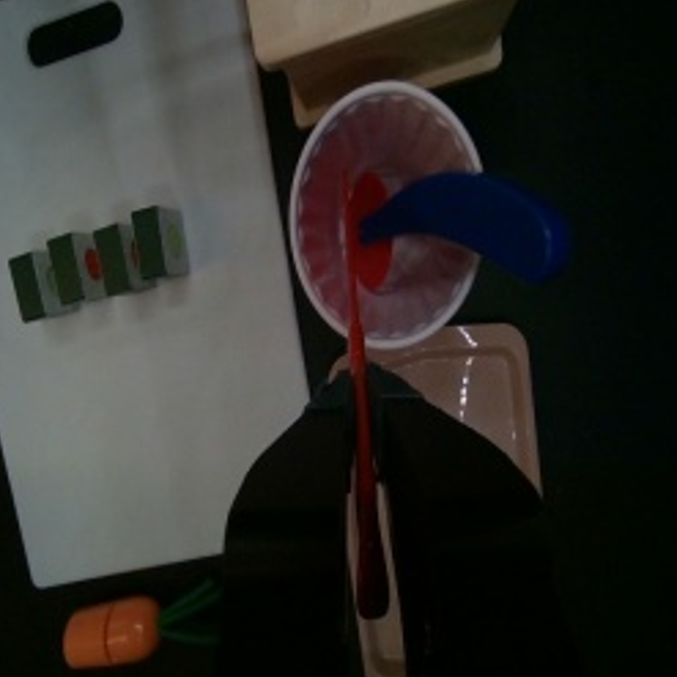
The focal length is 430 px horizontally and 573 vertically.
Distance between the white board at (141, 374) and the sushi roll at (100, 264) please
Tell me briefly. Looks like 2.9 inches.
Distance between the point at (612, 379) and the point at (626, 215) please
Tell me briefly. Looks like 3.6 inches.
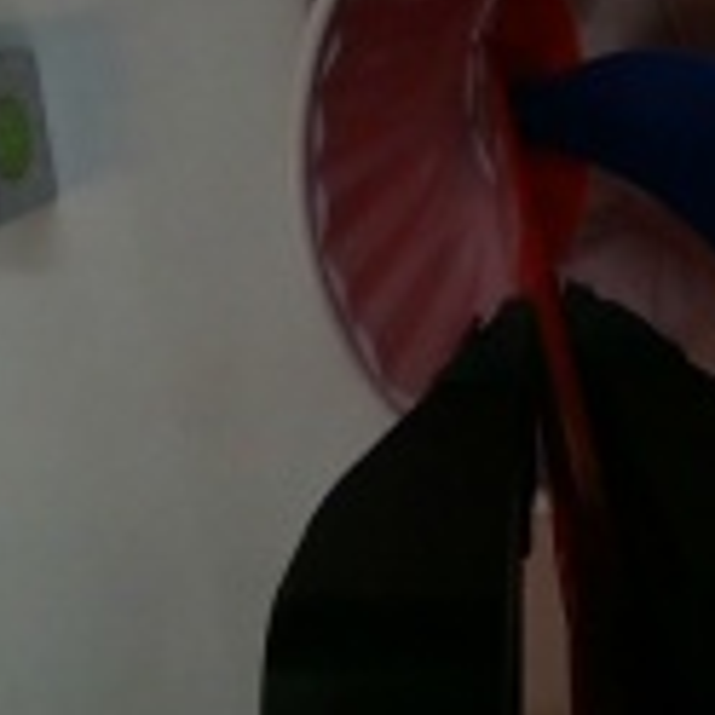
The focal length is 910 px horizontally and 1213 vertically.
Distance between the point at (360, 296) and the red cup at (406, 14) please
Tell me briefly. Looks like 1.9 inches.
Distance between the point at (343, 273) and the point at (210, 660) please
Tell me briefly. Looks like 7.6 inches.
